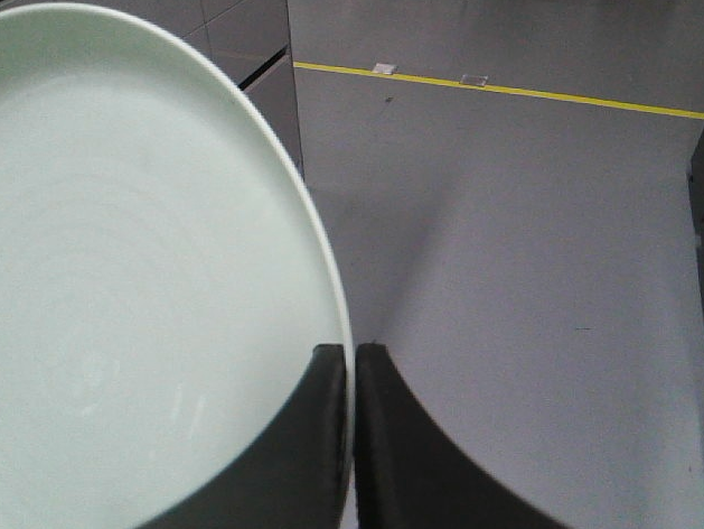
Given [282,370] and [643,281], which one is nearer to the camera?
[282,370]

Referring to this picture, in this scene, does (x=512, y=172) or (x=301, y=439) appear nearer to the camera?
(x=301, y=439)

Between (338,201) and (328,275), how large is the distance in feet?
5.819

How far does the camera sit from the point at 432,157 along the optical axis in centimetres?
209.4

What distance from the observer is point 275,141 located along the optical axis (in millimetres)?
134

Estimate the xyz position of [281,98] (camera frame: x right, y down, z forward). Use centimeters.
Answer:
(-21.4, -50.6, 166.6)

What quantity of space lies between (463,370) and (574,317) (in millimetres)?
360

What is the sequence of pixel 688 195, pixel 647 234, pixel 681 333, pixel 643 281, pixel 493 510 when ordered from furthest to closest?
pixel 688 195
pixel 647 234
pixel 643 281
pixel 681 333
pixel 493 510

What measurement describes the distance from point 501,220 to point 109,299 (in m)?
1.739

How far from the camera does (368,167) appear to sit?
6.748ft

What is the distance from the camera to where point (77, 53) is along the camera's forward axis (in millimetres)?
153

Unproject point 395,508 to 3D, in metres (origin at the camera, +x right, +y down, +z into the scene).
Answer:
(0.005, 0.027, 0.063)

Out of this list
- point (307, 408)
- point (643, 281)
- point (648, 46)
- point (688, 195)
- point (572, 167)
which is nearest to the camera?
point (307, 408)

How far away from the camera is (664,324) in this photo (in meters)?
1.458

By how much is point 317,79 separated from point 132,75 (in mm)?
2643

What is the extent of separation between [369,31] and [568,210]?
72.09 inches

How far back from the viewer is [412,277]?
1.613 m

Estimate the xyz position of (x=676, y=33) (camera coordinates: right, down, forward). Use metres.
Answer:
(1.762, -1.258, 2.984)

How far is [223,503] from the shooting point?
6.4 cm

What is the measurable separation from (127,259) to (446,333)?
1339 mm

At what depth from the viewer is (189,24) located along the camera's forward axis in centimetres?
119.4

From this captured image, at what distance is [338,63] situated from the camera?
110.07 inches

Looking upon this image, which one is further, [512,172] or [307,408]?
[512,172]
